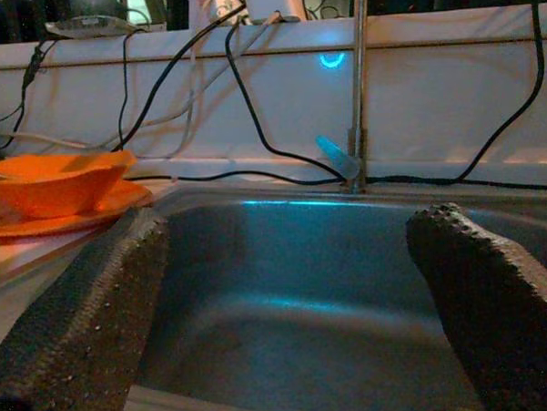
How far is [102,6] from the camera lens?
0.700m

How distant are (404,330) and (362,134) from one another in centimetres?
25.9

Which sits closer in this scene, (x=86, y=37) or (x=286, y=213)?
(x=286, y=213)

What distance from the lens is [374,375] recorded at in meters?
0.420

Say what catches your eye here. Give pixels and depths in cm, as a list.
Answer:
- tap (358, 82): 47.0 cm

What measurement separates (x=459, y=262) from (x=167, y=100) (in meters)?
0.571

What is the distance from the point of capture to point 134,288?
2.92 inches

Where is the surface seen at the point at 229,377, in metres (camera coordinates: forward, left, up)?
(0.420, 0.049, -0.195)

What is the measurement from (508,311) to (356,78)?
1.468 feet

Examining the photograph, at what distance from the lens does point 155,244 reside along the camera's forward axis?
0.085 m

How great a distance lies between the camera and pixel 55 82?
2.035ft

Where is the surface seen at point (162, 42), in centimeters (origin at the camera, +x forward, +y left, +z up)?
(54.5, 16.8, 24.7)

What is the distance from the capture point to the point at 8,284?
272 millimetres

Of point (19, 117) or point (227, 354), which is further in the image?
point (19, 117)

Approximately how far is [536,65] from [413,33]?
0.154m

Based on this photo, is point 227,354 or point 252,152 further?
point 252,152

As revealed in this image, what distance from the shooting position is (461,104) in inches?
19.24

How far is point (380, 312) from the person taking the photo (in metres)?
0.482
